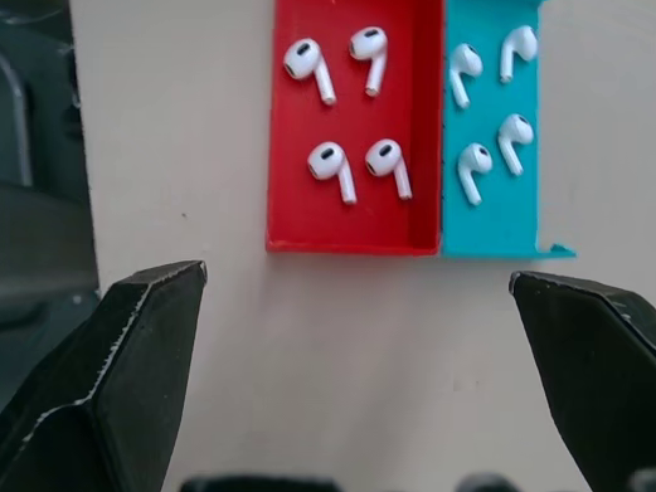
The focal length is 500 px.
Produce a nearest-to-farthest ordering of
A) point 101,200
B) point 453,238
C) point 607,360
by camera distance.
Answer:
1. point 607,360
2. point 101,200
3. point 453,238

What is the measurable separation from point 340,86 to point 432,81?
0.043 m

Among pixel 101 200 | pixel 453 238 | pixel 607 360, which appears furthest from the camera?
pixel 453 238

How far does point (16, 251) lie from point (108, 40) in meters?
0.191

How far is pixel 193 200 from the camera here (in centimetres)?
22.0

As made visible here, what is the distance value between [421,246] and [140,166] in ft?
0.423

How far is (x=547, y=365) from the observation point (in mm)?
91

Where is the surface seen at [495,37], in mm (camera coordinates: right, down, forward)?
(87, -109, 259)

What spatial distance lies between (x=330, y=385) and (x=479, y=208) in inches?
4.52

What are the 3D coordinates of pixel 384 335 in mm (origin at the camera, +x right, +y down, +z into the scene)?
(27, 42, 237)

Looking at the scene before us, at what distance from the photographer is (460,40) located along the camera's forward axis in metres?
0.254

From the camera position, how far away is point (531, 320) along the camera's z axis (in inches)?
3.76

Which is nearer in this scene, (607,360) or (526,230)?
(607,360)

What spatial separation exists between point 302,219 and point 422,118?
74mm

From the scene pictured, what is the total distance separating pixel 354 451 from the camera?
23.1 cm

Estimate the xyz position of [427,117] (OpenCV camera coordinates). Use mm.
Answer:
(46, -60, 233)

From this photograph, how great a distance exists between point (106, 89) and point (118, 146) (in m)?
0.025

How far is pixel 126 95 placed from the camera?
0.707 ft

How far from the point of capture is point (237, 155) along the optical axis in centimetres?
22.6

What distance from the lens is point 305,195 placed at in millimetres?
231

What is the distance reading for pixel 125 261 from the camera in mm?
211

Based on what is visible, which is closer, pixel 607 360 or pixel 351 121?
pixel 607 360
